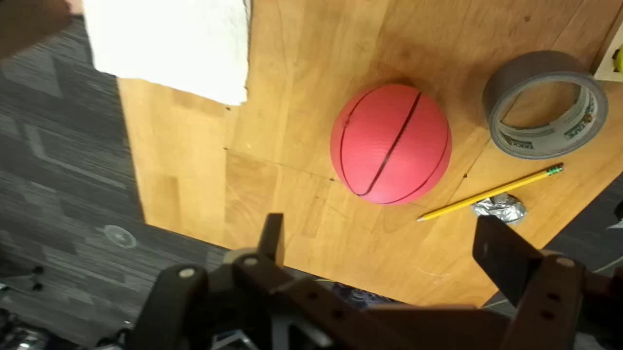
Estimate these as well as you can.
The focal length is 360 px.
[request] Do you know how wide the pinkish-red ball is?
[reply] 11.5 cm
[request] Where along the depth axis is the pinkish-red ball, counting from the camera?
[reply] 31.7 cm
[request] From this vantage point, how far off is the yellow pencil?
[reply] 43.4 cm
